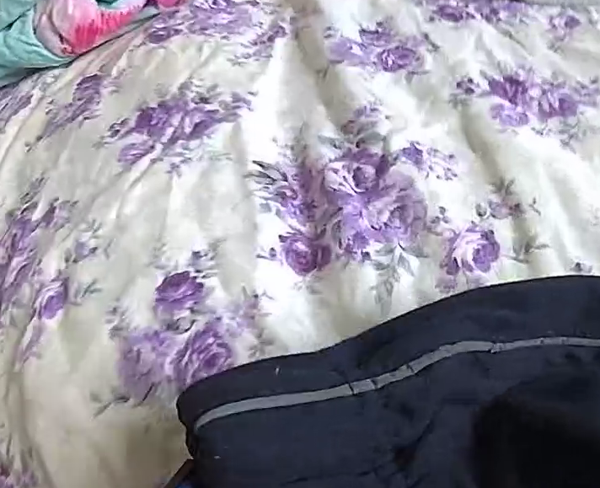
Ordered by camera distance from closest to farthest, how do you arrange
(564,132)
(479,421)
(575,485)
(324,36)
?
(575,485) → (479,421) → (564,132) → (324,36)

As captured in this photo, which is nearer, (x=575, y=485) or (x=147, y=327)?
(x=575, y=485)

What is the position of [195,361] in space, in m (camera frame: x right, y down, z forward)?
(-0.032, 0.034, 0.151)

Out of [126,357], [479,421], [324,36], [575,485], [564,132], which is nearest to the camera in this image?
[575,485]

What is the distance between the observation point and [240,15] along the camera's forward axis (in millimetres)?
270

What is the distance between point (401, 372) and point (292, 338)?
4.3 cm

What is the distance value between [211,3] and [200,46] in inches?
1.97

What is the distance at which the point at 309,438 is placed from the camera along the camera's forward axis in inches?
4.28

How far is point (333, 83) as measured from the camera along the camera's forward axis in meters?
0.22

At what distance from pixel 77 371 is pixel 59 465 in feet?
0.10

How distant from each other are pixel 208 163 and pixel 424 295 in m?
0.10

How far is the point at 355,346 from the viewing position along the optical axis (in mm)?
130

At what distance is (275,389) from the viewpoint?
0.12 metres

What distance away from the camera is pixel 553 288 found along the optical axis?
0.436 ft

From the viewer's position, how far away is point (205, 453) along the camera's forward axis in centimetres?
10.7

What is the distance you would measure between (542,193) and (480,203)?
24mm

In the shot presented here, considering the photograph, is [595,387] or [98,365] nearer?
[595,387]

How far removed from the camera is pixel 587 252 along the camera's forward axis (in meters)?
0.15

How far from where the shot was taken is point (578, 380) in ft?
0.39

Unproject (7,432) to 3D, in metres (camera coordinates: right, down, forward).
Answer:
(-0.110, 0.060, 0.157)

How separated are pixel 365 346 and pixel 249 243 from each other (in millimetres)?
63

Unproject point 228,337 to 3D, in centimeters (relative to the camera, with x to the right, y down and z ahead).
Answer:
(-2.2, 2.8, 15.5)
